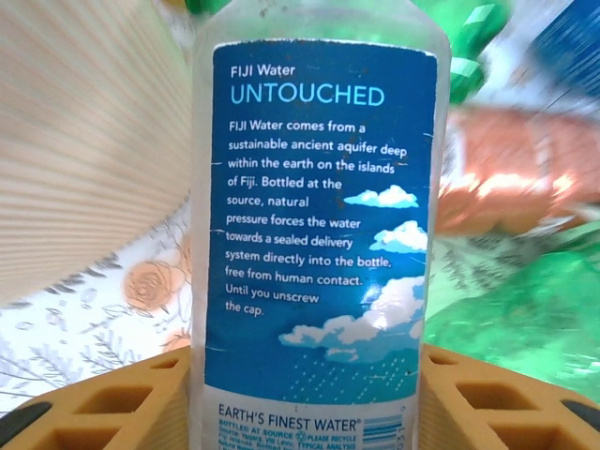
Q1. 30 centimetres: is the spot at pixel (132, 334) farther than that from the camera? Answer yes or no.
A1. no

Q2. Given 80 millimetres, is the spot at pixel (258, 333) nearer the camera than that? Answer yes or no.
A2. yes

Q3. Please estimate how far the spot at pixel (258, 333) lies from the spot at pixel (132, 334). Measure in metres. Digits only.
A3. 0.165

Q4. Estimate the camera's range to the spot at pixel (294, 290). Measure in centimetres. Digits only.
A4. 6.1

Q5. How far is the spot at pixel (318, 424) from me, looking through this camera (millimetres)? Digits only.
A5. 62

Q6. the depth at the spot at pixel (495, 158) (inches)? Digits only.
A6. 5.5

